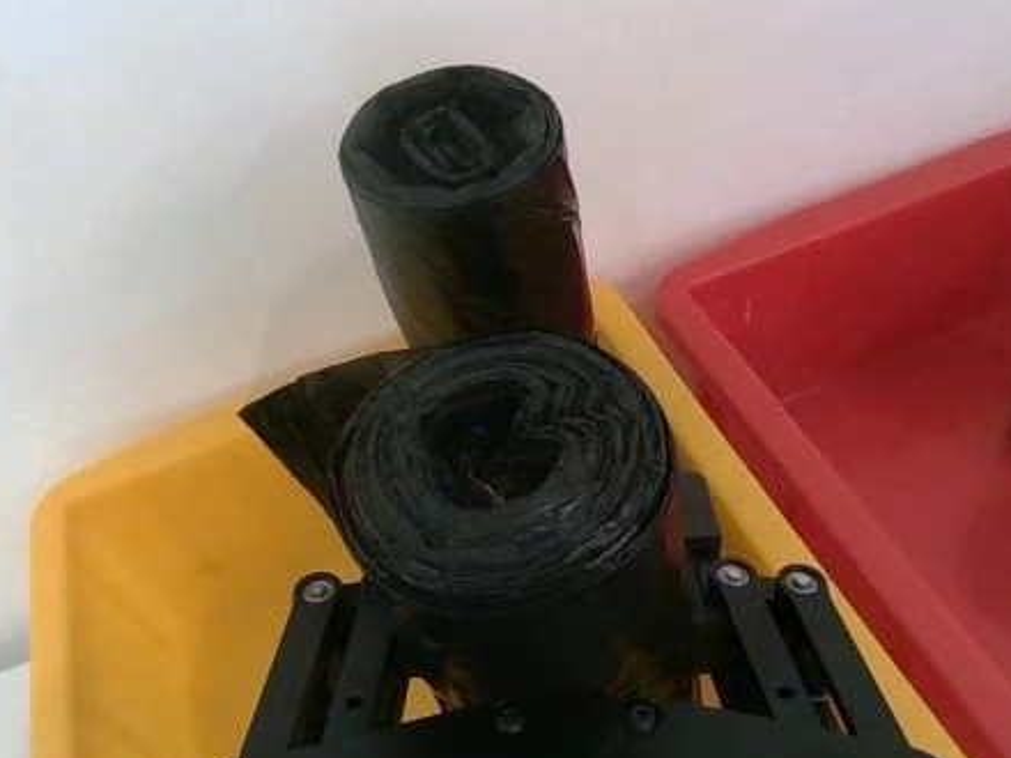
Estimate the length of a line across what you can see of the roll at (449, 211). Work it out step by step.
Actual size ≈ 4.1 cm
Edges: (362, 223), (576, 195)
Apparent size = √((576 − 362)² + (223 − 195)²) = 216 px
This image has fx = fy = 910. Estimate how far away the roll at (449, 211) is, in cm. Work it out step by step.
Distance from the camera = focal length × actual size ÷ apparent size = 910 × 4.1 ÷ 216 = 17.3 cm
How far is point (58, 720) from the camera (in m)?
0.214
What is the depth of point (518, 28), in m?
0.227
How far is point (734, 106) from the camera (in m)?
0.261
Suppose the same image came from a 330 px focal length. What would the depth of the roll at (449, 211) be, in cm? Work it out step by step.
Distance from the camera = focal length × actual size ÷ apparent size = 330 × 4.1 ÷ 216 = 6.3 cm
